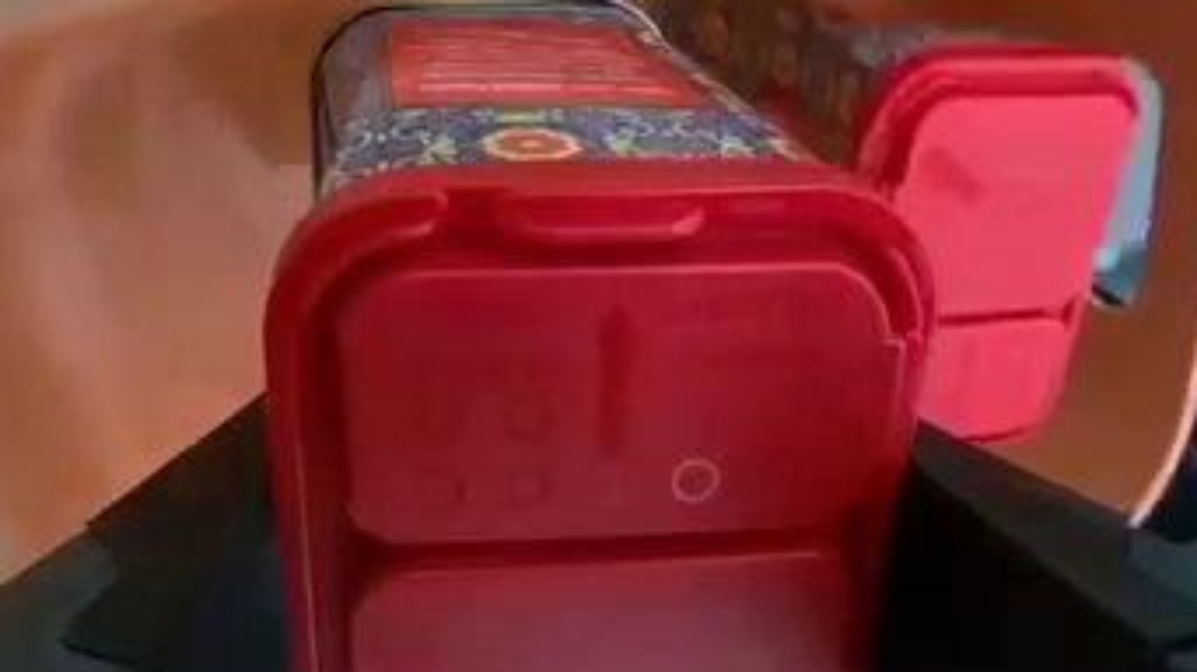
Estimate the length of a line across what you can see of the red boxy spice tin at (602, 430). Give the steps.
Real size ≈ 4.5 cm
Edges: (271, 430), (911, 430)
Apparent size = 911 - 271 = 640 px
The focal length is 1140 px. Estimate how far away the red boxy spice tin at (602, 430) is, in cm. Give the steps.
Distance = focal length × real size / apparent size = 1140 × 4.5 / 640 = 8.0 cm
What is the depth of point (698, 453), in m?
0.079
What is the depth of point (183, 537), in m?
0.074
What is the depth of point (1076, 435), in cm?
20.6
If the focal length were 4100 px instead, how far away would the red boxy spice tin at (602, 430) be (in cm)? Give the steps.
Distance = focal length × real size / apparent size = 4100 × 4.5 / 640 = 28.8 cm
